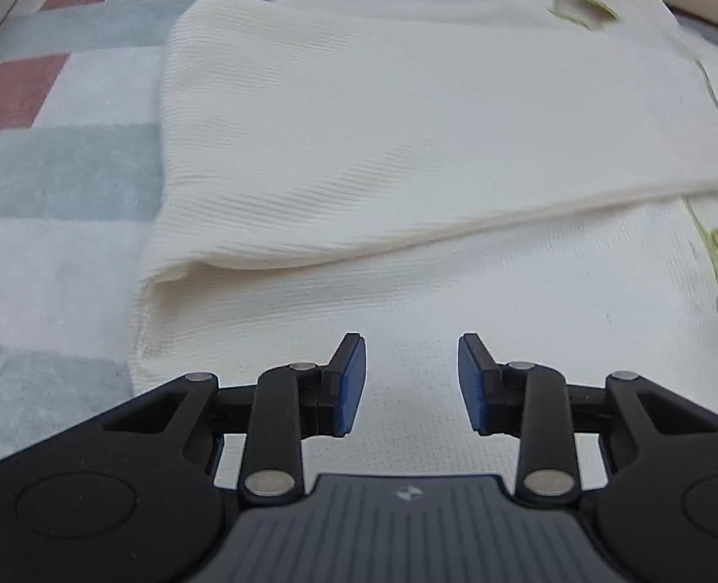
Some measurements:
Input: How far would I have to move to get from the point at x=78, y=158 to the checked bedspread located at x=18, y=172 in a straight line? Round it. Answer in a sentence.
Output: A straight line from the point at x=78, y=158 to the checked bedspread located at x=18, y=172 would be 4 centimeters long.
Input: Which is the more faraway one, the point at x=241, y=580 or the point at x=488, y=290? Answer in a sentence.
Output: Between the point at x=488, y=290 and the point at x=241, y=580, the one that lies farther from the camera is the point at x=488, y=290.
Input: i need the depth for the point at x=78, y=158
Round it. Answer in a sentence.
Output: From the viewpoint of this photo, the point at x=78, y=158 is 22 centimeters away.
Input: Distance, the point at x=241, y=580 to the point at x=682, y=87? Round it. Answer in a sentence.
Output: A string stretched from the point at x=241, y=580 to the point at x=682, y=87 would measure 38 centimeters.
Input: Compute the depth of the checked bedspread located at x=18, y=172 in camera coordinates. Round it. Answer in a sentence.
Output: Seen from the camera, the checked bedspread located at x=18, y=172 lies at a depth of 22 centimeters.
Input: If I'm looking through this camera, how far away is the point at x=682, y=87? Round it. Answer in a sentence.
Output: Looking through the camera, the point at x=682, y=87 is about 27 centimeters away.
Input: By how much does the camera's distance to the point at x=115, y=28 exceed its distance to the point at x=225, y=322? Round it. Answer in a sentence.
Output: The point at x=115, y=28 sits deeper in the scene than the point at x=225, y=322, by 9 centimeters.
